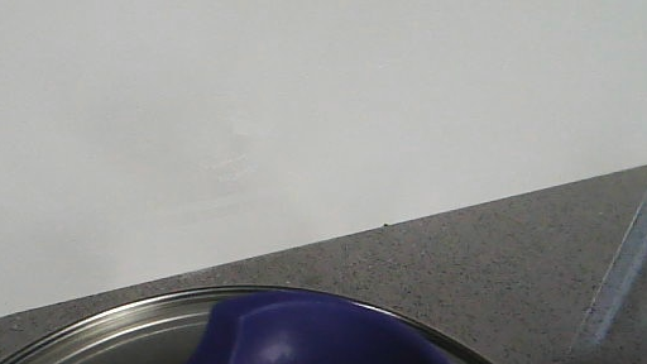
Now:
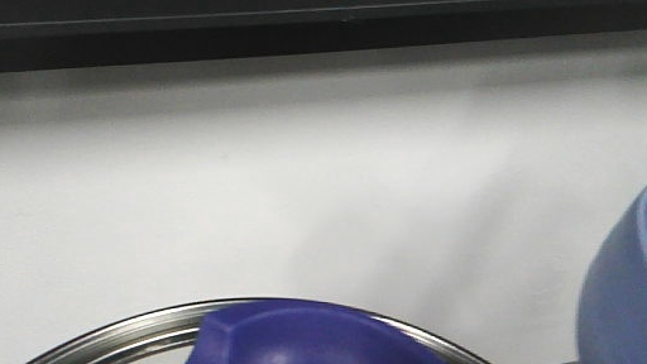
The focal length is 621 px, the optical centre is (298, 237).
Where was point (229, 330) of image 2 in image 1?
moved
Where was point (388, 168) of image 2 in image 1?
out of view
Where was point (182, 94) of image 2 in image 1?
out of view
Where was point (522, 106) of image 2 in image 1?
out of view
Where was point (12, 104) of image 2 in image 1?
out of view
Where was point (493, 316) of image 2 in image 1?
[155, 189]
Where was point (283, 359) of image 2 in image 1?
moved
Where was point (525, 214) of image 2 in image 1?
[179, 36]
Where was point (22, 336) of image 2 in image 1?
out of view
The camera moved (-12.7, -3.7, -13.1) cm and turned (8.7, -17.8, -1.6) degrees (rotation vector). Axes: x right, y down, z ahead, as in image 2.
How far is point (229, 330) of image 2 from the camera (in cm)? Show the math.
Same point in image 1: it moved, so can't triangulate
Estimated depth ≈ 11.1 cm
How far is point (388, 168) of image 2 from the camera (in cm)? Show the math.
Same point in image 1: out of view, so can't triangulate
Estimated depth ≈ 43.2 cm
